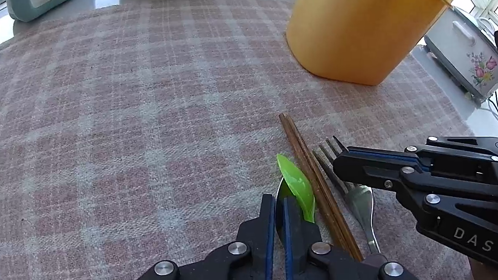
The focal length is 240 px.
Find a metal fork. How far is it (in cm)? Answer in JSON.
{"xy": [356, 196], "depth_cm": 15.4}
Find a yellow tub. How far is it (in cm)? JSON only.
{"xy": [360, 13], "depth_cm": 16.0}
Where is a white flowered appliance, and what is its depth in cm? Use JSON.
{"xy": [466, 58], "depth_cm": 38.2}
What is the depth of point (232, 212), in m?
0.127
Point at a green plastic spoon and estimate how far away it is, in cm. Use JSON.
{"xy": [298, 186], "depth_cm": 12.8}
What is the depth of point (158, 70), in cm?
16.6
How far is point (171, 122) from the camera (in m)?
0.145
